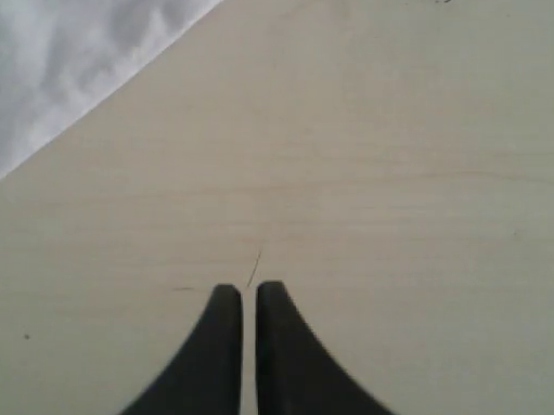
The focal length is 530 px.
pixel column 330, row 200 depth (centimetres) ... 20.0
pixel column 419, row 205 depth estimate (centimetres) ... 20.3
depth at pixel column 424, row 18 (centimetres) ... 20.8
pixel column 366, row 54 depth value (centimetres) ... 20.6
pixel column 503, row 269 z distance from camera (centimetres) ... 20.3
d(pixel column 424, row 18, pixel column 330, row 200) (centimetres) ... 8.1
